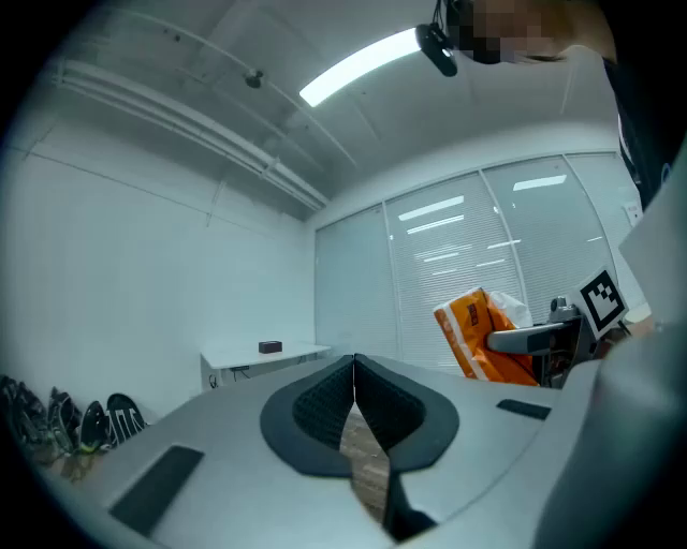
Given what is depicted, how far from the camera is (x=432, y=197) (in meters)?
1.675

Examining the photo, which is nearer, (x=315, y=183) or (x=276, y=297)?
(x=276, y=297)

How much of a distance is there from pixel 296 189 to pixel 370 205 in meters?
1.139

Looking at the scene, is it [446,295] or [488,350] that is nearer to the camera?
[488,350]

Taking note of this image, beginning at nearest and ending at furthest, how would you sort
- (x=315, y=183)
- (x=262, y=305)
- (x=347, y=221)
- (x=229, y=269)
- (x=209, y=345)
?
1. (x=209, y=345)
2. (x=229, y=269)
3. (x=262, y=305)
4. (x=347, y=221)
5. (x=315, y=183)

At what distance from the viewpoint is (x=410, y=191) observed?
1.818m

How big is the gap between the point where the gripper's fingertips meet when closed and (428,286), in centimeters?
167.9

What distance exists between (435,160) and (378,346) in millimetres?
2453

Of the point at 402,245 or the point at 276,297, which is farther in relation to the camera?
the point at 276,297

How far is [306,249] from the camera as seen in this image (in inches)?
105.79

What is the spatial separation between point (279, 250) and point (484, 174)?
291.2 centimetres

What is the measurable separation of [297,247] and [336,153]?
1.901 metres

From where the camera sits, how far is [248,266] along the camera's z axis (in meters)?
1.941

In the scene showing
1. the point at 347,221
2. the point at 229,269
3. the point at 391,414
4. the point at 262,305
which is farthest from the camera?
the point at 347,221

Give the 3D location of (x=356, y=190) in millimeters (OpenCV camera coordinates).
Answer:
(167, -1279, 2333)

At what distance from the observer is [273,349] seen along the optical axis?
5.086 ft

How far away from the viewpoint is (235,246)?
72.27 inches

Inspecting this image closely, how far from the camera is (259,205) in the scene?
7.222 ft

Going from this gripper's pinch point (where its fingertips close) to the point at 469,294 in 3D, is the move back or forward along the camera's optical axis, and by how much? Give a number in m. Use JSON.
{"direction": "forward", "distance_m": 0.061}

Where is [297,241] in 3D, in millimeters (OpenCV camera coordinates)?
(-840, -547, 2732)

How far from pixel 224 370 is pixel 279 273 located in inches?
57.76

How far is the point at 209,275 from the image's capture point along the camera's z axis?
1523 millimetres

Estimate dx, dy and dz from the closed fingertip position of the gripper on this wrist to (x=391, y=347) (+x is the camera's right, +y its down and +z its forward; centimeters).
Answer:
(48.8, 77.2, 154.2)

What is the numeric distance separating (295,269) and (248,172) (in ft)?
5.800

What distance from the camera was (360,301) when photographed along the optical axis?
1972mm

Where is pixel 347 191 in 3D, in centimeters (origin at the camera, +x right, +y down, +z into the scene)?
(1.9, -131.7, 244.1)

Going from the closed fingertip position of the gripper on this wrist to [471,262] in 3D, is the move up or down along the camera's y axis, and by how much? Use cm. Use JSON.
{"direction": "up", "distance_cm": 16.1}
